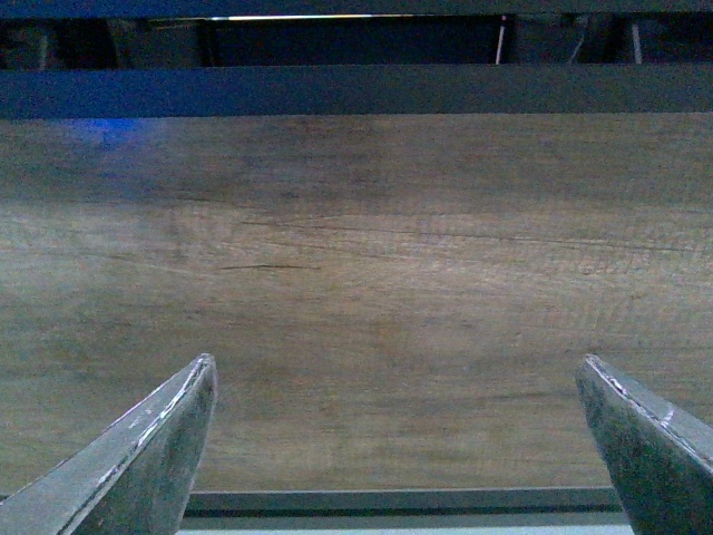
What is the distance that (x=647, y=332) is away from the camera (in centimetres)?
38.9

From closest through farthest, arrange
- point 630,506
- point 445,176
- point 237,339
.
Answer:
point 630,506 → point 445,176 → point 237,339

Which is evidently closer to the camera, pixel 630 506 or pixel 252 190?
pixel 630 506

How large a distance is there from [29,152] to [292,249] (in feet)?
0.68

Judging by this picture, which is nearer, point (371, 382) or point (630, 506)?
point (630, 506)

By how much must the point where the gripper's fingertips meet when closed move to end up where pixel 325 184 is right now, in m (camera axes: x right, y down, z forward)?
(-0.031, -0.089, 0.234)

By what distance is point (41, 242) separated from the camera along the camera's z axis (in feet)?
1.18

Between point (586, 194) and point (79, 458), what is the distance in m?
0.35

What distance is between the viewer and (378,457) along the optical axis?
1.548 feet

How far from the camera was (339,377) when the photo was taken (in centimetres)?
42.0

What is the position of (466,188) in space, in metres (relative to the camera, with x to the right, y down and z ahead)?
(0.083, -0.063, 0.334)

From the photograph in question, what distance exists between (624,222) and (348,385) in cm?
27.4

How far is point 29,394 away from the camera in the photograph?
0.43 m

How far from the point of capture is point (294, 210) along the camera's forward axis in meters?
0.34

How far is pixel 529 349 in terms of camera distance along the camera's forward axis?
400 millimetres

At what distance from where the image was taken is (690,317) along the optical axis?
14.99 inches

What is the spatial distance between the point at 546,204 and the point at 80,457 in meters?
0.34

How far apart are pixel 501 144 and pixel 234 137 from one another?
0.635 ft

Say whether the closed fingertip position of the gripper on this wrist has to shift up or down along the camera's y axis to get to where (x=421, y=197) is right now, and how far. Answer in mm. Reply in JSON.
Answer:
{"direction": "up", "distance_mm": 80}

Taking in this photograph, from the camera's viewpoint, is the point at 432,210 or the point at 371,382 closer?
the point at 432,210

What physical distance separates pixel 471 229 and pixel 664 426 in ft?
0.92

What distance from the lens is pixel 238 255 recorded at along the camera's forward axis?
0.36m

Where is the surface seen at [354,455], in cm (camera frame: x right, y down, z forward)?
(-0.2, 19.4, 47.1)

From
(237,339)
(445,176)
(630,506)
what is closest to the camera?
(630,506)

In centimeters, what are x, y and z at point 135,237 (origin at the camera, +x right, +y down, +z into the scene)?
(-17.9, -2.8, 35.6)

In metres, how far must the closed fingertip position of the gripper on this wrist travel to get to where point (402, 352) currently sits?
0.31

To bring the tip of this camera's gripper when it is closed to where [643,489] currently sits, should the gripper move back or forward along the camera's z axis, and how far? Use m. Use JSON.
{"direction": "back", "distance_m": 0.020}
